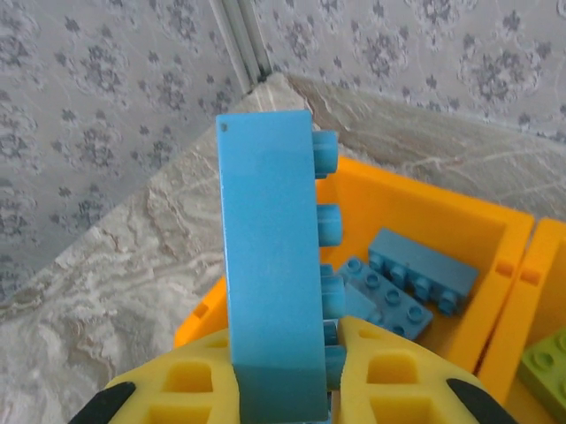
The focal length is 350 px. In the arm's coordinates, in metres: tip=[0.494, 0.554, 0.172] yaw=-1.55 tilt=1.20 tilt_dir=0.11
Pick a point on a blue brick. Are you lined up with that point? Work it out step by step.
Blue brick: at (270, 283)
Spot straight below the gripper: (288, 342)
Offset right in the image: about 0.005 m, ignoring height (the point only appears left of the landing spot because of the viewpoint)
Offset up in the image: about -0.002 m
Image right, in the arm's axes = (cos(yaw), sin(yaw)) = (cos(-1.55), sin(-1.55)) = (0.021, -1.000)
Image up, in the arm's axes = (-sin(yaw), cos(yaw)) = (1.000, 0.021)
Move = offset right * image right + offset up * image up = 0.005 * (0.021, -1.000) + (-0.002) * (1.000, 0.021) = (-0.002, -0.005) m
New position = tip + move = (0.494, 0.554) + (-0.002, -0.005) = (0.492, 0.549) m
Distance to move = sqrt((-0.002)^2 + (-0.005)^2) = 0.005 m
Lined up (within 0.02 m)? 0.005 < 0.02, so yes
